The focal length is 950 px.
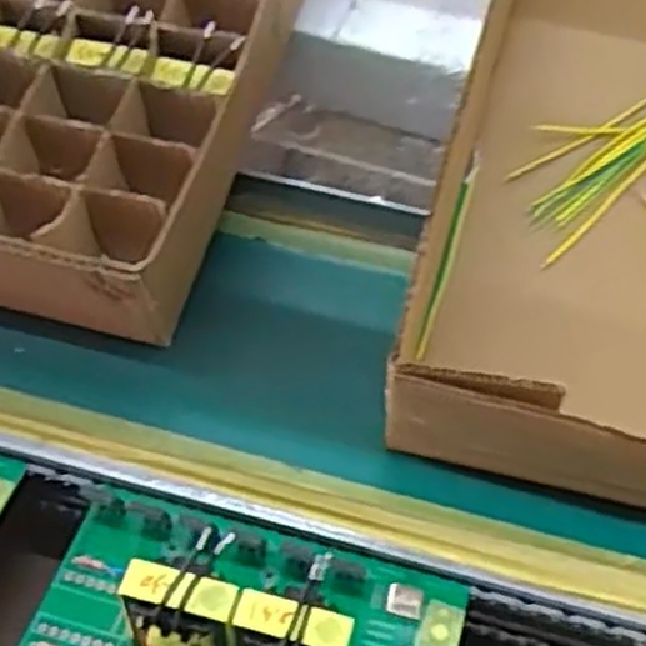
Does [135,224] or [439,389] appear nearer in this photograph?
[439,389]

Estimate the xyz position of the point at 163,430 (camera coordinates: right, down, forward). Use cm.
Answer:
(-7.7, 5.3, 46.0)

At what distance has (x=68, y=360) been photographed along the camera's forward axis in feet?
1.623

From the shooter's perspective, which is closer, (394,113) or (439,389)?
(439,389)

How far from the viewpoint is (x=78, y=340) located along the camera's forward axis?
0.509 metres

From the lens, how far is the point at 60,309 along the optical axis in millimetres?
508

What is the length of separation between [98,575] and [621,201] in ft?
1.109

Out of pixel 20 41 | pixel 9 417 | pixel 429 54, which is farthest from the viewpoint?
pixel 429 54

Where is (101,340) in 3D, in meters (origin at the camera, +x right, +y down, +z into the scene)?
(-0.117, 0.010, 0.506)

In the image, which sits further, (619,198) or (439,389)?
(619,198)

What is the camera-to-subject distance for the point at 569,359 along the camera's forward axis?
48.4 centimetres

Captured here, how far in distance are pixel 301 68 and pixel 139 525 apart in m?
0.338

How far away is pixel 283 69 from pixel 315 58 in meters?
0.027

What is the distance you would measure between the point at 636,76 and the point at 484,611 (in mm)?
332

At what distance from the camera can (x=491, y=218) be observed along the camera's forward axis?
1.736 feet

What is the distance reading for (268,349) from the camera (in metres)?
0.508

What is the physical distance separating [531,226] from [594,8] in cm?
19.6

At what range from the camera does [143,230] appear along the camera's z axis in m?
0.471

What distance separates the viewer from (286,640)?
13.73 inches

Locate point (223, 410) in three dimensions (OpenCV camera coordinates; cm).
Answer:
(-5.0, 4.4, 47.5)

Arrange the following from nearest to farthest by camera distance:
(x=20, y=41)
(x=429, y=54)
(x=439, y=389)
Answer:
(x=439, y=389) < (x=20, y=41) < (x=429, y=54)

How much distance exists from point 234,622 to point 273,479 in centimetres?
9.9

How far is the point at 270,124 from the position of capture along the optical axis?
2.242 feet
